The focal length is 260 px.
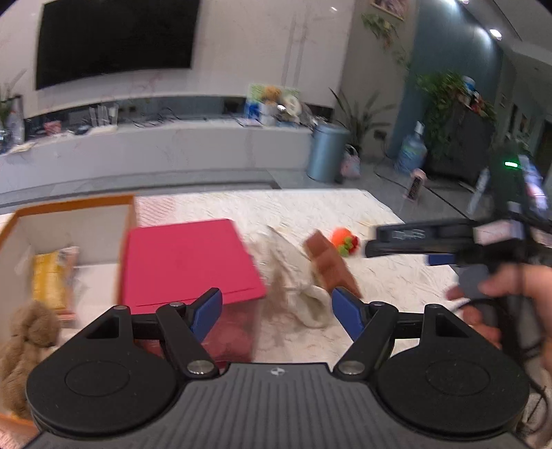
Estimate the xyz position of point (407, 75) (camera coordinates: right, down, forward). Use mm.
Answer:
(1287, -1513, 1938)

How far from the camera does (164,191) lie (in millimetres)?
1368

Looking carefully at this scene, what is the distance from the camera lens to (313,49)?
1.604 meters

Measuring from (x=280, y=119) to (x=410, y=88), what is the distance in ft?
4.817

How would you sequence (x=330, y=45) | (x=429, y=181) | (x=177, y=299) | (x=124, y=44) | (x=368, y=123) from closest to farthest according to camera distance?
(x=177, y=299)
(x=124, y=44)
(x=330, y=45)
(x=368, y=123)
(x=429, y=181)

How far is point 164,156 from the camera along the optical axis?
4.972 feet

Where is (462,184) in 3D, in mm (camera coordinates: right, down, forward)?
(2423, -602, 2665)

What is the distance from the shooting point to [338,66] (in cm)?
174.5

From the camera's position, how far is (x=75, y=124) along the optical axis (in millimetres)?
1323

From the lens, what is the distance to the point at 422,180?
1689 millimetres

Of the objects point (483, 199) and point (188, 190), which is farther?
point (483, 199)

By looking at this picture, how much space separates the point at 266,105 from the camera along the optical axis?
1669 millimetres

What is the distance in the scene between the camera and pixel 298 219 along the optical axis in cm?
51.4

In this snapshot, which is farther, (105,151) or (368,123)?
(368,123)

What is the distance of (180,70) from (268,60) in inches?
24.81

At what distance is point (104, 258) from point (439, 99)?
294.4cm

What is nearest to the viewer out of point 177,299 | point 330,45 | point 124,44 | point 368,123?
point 177,299

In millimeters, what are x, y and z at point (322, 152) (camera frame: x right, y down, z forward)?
(317, -535, 1692)

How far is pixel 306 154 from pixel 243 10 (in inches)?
47.18

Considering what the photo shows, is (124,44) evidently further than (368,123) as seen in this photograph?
No

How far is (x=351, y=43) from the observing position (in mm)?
1640

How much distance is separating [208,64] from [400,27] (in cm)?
178.2

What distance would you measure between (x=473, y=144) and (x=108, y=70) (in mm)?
3712
